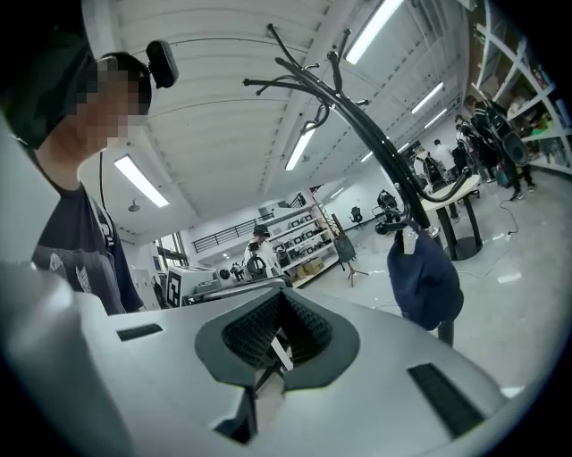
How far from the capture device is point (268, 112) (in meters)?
1.639

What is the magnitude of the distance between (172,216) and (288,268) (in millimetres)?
2926

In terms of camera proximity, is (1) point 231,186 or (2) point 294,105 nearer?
(2) point 294,105

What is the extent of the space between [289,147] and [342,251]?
7.254ft

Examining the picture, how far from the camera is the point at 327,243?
3.584 m

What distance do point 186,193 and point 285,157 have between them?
217.5 cm

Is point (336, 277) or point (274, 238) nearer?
point (336, 277)

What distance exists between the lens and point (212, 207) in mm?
3340

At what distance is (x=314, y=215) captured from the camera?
3.654m

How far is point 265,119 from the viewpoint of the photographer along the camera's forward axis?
1.732 meters

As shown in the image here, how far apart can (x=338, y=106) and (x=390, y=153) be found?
0.168m

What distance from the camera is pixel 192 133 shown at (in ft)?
4.524

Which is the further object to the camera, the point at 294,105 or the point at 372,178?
the point at 372,178

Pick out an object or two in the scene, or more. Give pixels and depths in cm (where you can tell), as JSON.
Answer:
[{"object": "cap", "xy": [424, 278]}, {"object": "rack", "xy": [357, 117], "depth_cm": 23.9}]

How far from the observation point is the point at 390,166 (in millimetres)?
226

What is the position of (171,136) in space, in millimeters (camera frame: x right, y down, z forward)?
(-1411, -1091, 1223)

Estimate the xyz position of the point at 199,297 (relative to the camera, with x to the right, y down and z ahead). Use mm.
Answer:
(-103, 92, 138)

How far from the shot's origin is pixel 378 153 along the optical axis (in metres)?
0.238
